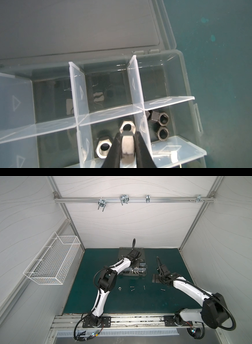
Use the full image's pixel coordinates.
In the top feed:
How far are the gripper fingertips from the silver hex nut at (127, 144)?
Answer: 1.5 centimetres
